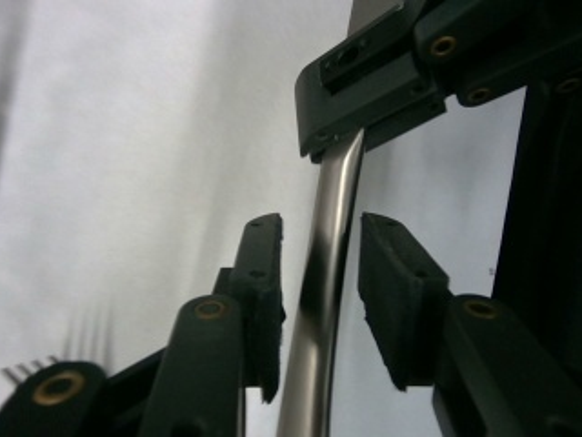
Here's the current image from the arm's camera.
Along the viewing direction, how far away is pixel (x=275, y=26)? 17 centimeters
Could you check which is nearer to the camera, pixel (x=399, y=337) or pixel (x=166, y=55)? Pixel (x=399, y=337)
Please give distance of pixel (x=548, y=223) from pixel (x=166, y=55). 20 centimeters
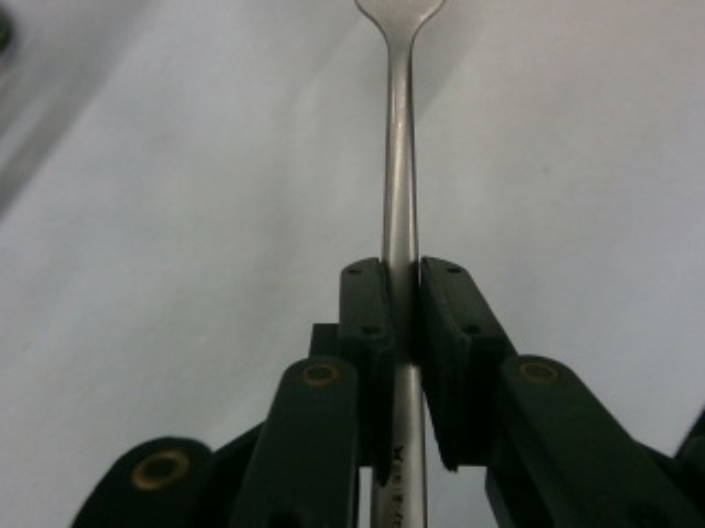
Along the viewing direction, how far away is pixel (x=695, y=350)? 15 centimeters
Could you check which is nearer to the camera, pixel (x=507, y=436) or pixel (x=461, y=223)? Pixel (x=507, y=436)
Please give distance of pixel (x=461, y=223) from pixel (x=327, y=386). 9 centimeters
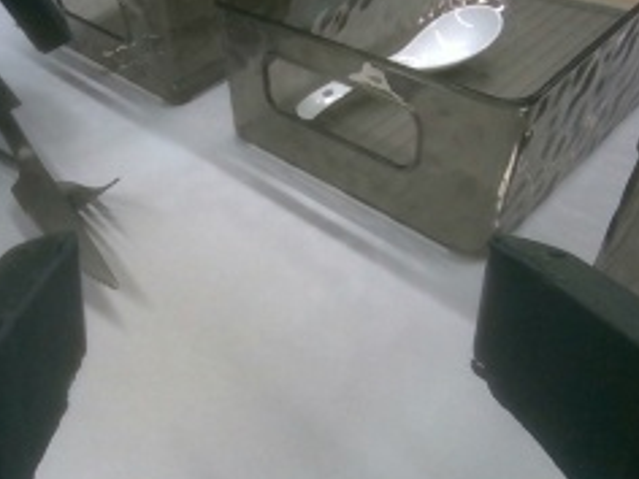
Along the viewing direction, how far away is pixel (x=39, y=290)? 7 centimeters
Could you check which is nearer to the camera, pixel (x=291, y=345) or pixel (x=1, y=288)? Pixel (x=1, y=288)
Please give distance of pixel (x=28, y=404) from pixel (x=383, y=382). 16 centimeters
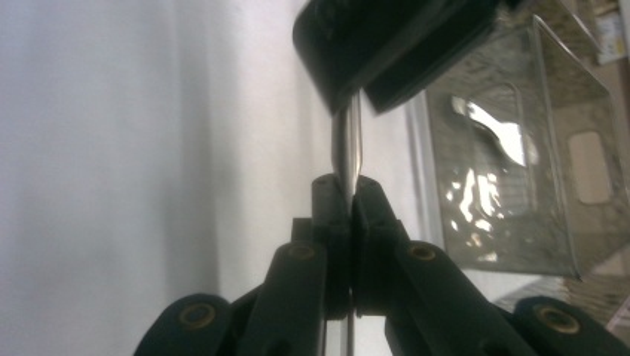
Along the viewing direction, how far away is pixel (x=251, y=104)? 15 centimeters
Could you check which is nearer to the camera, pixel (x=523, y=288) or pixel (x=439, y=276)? Pixel (x=439, y=276)
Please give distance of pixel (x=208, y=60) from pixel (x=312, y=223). 9 centimeters
